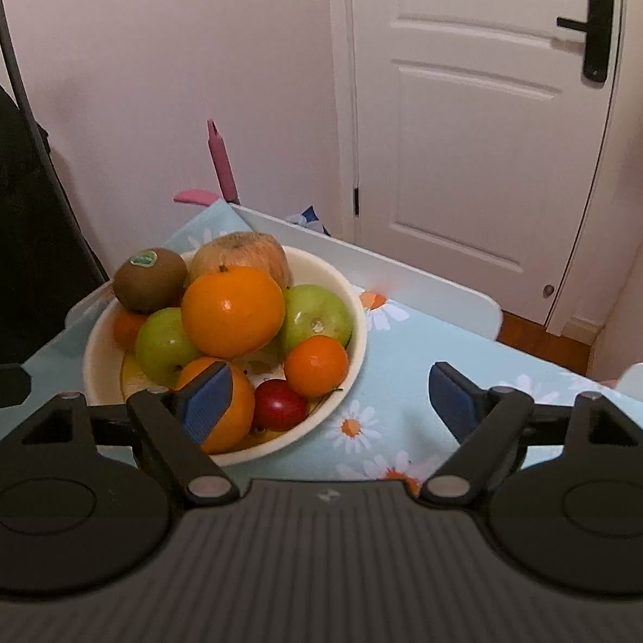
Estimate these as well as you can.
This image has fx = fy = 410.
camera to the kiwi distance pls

271 mm

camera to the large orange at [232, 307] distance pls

212 mm

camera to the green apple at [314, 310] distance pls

253 mm

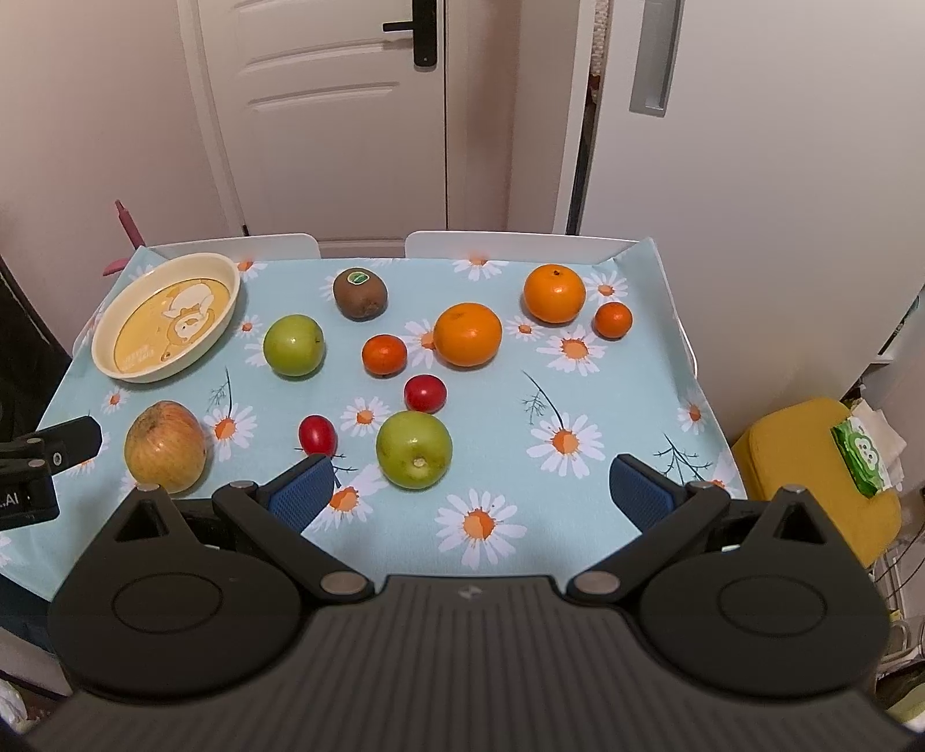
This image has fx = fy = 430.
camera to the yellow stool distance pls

677 mm

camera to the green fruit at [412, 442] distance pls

279 mm

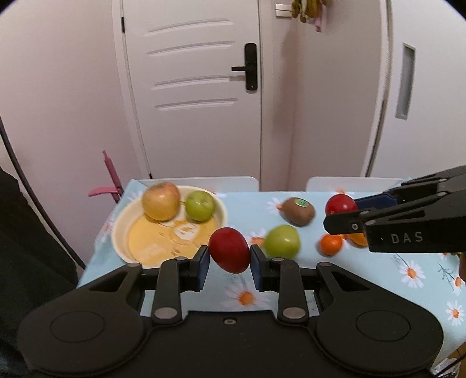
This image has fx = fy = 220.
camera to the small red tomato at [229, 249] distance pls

141 mm

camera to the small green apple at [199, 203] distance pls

362 mm

